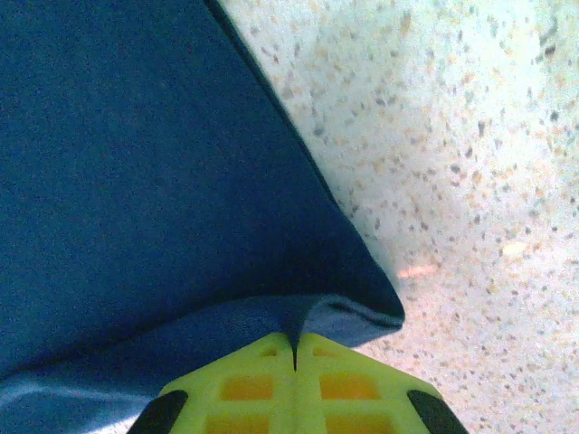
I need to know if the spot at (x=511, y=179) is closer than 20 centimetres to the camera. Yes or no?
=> Yes
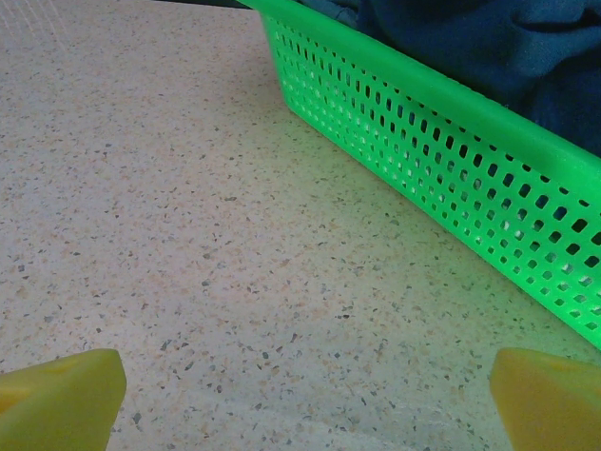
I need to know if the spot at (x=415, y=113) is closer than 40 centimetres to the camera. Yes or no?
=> Yes
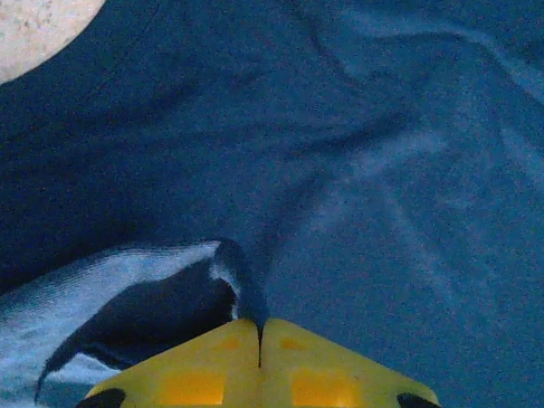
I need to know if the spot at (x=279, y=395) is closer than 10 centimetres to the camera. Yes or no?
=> Yes
